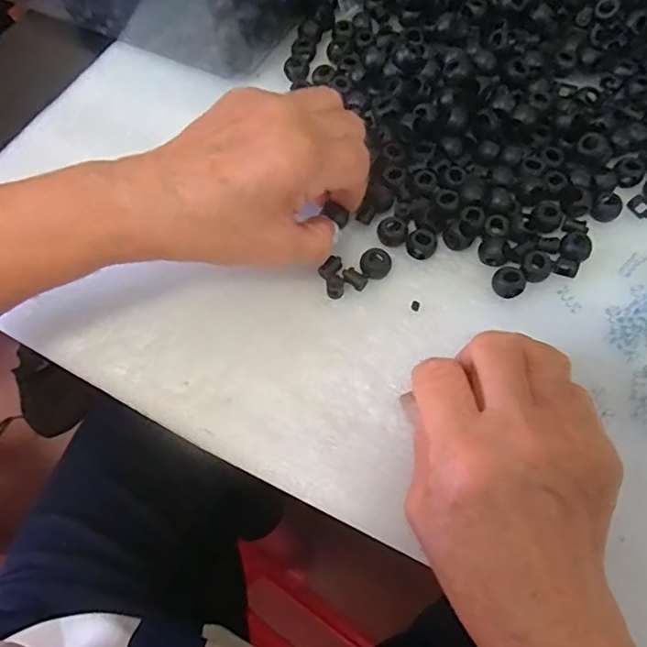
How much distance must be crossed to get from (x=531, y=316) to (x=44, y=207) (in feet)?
0.817

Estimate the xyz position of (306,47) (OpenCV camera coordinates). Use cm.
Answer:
(-1.2, -19.5, 38.7)

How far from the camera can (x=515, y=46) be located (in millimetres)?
359

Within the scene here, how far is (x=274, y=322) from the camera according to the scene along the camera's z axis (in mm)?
310

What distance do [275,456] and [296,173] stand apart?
13.8 cm

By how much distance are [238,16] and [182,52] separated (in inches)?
1.96

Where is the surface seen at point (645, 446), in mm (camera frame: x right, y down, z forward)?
(157, 60, 267)

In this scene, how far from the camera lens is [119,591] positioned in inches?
17.21

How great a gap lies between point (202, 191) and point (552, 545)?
0.652 ft

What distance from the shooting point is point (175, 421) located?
0.946 feet

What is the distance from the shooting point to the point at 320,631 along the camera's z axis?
644 millimetres

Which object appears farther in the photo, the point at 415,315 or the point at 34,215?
the point at 415,315

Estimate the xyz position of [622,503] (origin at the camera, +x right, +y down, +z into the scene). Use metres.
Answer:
(0.141, 0.085, 0.259)

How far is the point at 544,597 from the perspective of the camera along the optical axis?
20.2 centimetres

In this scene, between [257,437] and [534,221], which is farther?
[534,221]

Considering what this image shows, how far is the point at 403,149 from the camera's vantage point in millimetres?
341

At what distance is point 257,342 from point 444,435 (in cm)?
12.8

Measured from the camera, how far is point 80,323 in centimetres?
31.3

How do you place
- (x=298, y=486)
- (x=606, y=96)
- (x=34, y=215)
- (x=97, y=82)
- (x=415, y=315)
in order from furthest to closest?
1. (x=97, y=82)
2. (x=606, y=96)
3. (x=415, y=315)
4. (x=298, y=486)
5. (x=34, y=215)

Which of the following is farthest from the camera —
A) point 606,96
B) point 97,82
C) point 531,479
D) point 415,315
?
point 97,82

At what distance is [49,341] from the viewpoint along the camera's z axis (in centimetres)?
31.2

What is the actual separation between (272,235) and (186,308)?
89 mm
